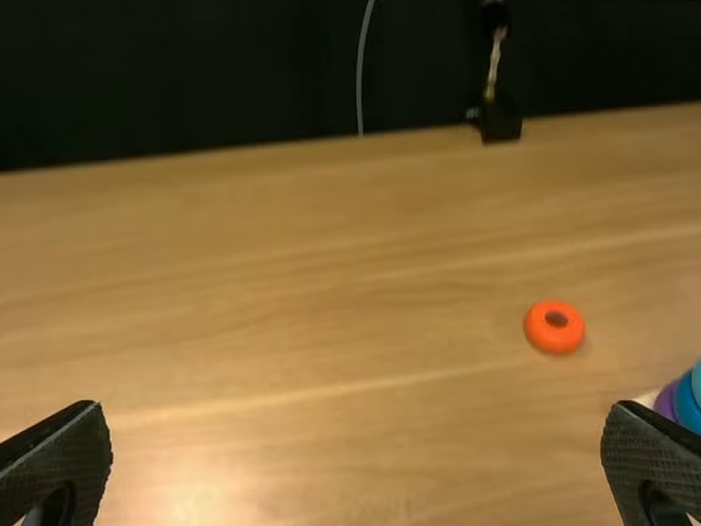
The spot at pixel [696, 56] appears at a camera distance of 29.0 inches.
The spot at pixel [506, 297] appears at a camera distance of 16.9 inches.
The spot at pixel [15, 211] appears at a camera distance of 21.1 inches.
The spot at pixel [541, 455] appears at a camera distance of 13.0 inches.
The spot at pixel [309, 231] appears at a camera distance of 19.7 inches.
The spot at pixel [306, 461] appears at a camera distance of 13.0 inches.
